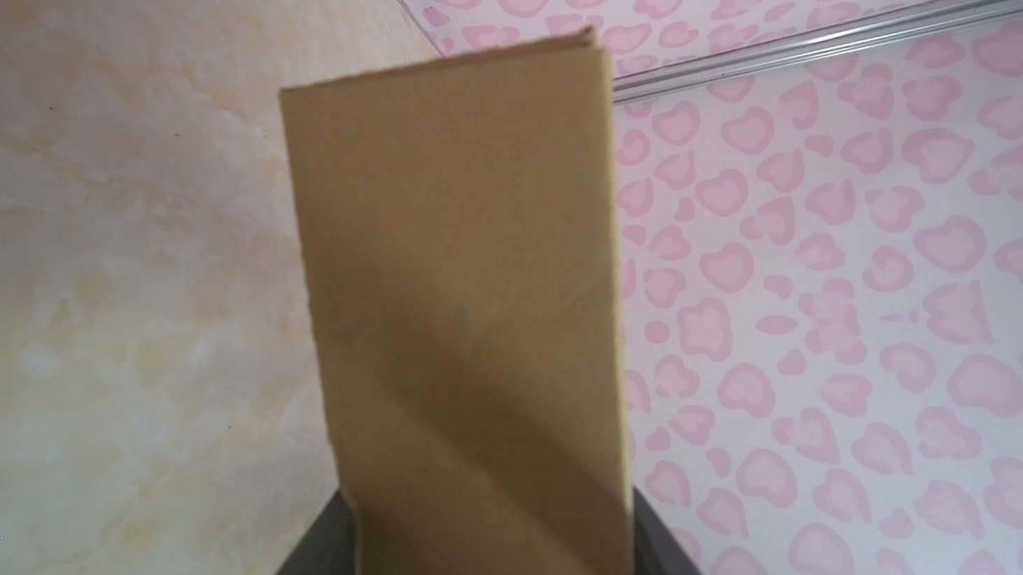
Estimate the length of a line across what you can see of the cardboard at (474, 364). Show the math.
Real span ≈ 4.9 cm
Edges: (322, 386), (618, 345)
Span in pixels = √((618 - 322)² + (386 - 345)²) = 299 px
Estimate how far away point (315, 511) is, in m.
0.352
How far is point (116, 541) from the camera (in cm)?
23.0
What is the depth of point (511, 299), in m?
0.071
